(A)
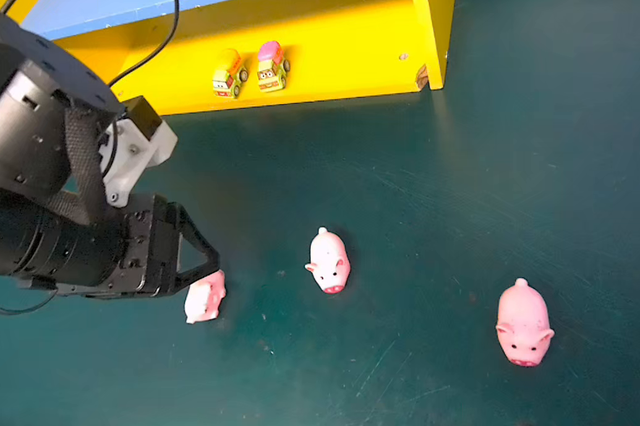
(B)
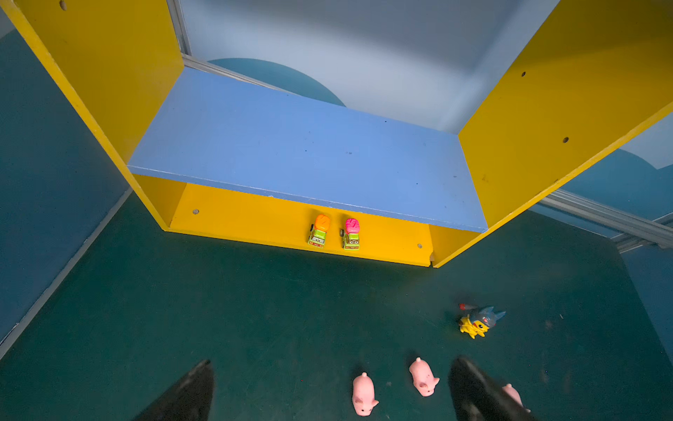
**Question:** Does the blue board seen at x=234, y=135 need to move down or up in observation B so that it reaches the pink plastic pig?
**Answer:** down

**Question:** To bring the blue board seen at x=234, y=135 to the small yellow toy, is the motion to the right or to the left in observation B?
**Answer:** right

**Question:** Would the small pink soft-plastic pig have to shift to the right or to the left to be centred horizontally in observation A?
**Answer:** left

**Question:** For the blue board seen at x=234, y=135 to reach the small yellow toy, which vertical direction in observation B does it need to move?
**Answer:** down

